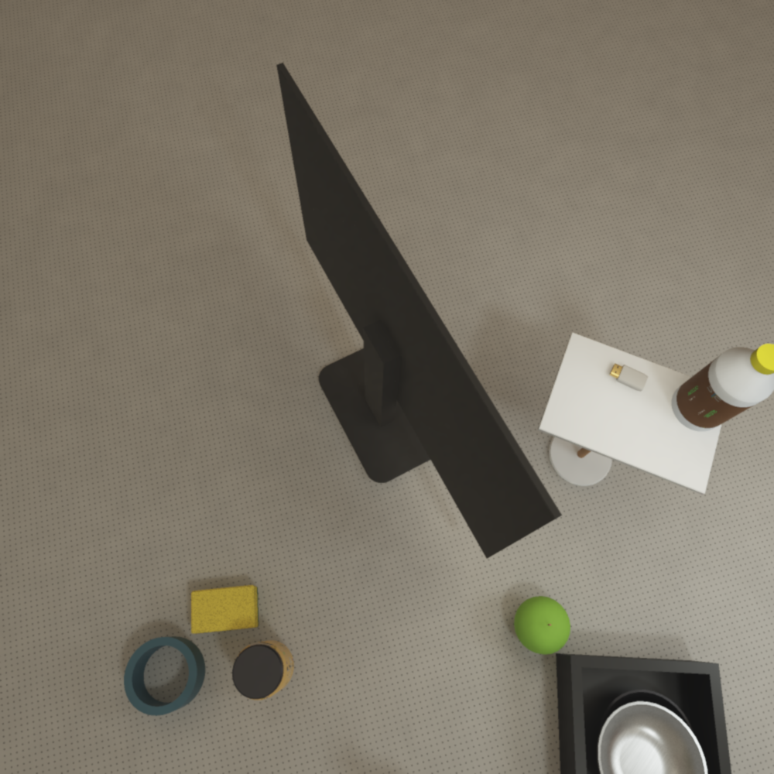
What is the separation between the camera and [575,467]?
3.377ft

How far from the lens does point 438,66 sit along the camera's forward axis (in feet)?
4.338

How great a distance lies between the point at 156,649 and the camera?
92.6 centimetres

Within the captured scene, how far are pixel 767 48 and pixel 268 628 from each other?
1498 millimetres

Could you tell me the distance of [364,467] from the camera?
1.022 m

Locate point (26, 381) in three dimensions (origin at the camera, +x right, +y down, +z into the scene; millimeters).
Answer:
(-595, -8, 1068)

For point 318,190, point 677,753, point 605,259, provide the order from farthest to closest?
point 605,259 → point 677,753 → point 318,190

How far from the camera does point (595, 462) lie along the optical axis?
3.390 ft

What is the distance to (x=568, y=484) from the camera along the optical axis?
3.374 ft

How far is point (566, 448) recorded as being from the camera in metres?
1.040

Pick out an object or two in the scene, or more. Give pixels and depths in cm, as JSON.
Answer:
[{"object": "sponge", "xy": [224, 609], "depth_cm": 91.7}, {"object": "jar", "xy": [262, 669], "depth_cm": 82.5}]

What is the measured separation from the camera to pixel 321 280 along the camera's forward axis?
1.145 meters

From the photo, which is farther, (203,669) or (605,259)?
(605,259)

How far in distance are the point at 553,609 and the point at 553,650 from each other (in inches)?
2.15

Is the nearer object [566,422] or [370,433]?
[566,422]

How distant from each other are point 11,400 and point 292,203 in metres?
0.585

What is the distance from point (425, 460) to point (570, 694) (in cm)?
38.3

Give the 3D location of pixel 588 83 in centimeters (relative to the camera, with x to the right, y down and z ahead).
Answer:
(41.0, -61.7, 131.5)
